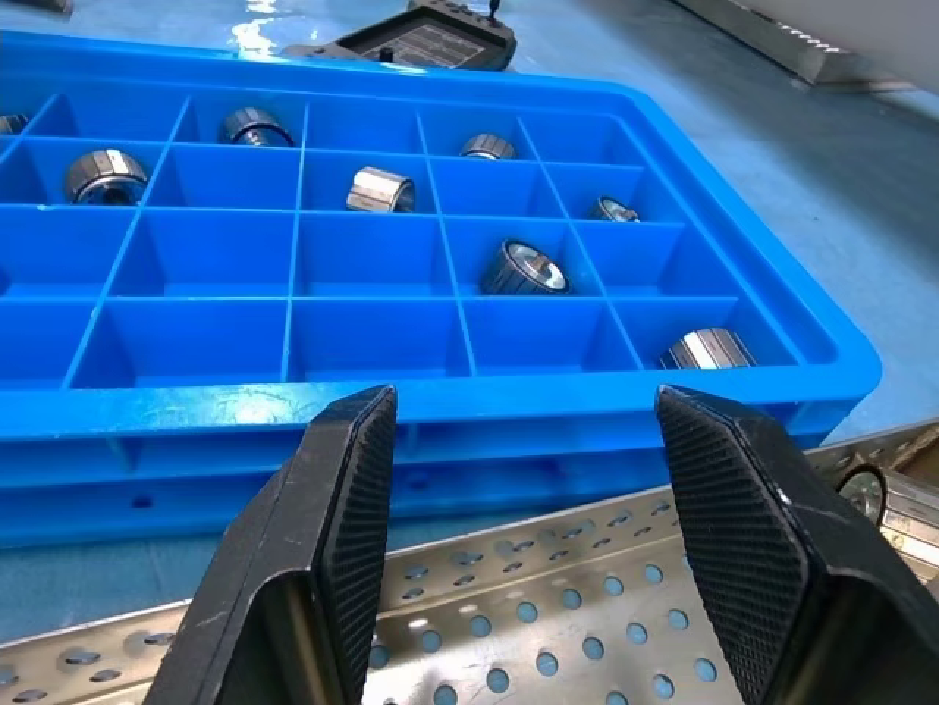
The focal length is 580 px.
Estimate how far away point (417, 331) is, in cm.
20.0
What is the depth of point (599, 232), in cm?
24.7
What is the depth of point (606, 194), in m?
0.287
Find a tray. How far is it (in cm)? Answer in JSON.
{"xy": [317, 315], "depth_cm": 18.9}
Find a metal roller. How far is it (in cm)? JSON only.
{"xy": [520, 270], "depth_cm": 22.3}
